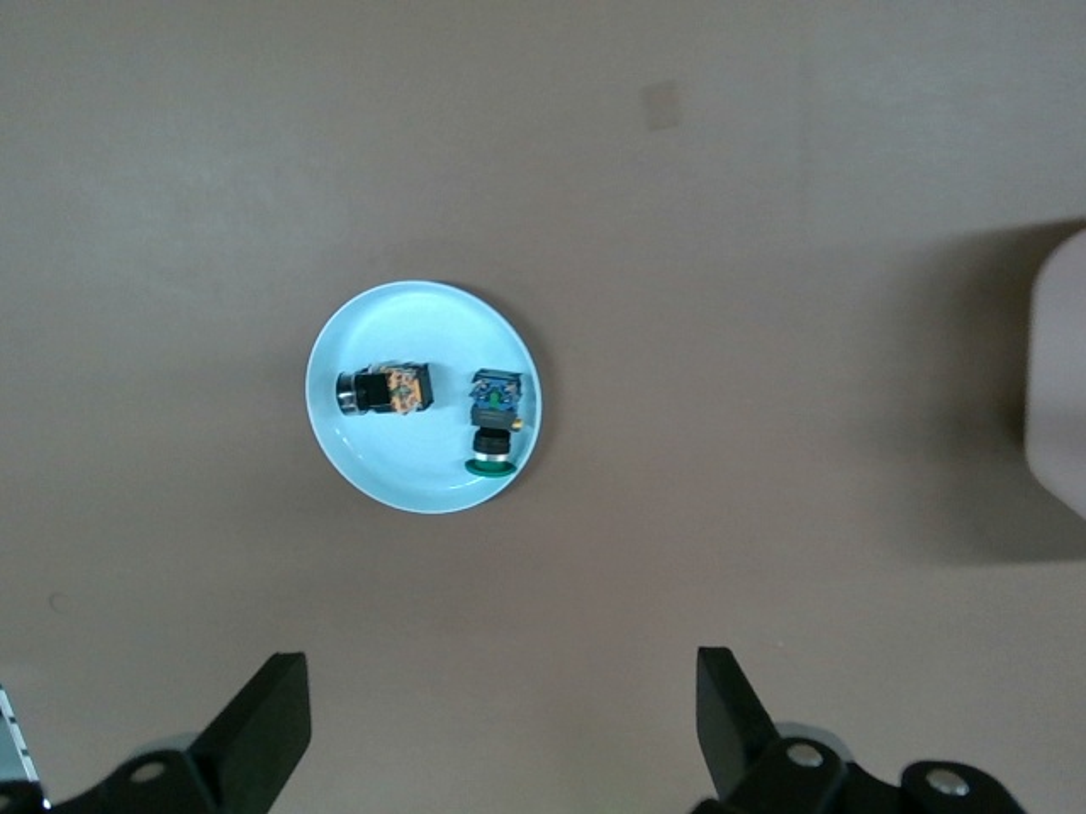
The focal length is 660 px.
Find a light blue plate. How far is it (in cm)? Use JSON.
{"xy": [389, 463], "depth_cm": 53.4}
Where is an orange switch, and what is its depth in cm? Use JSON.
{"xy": [386, 390], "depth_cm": 49.4}
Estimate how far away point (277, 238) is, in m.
0.500
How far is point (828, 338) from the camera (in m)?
0.474
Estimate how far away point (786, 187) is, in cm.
45.0
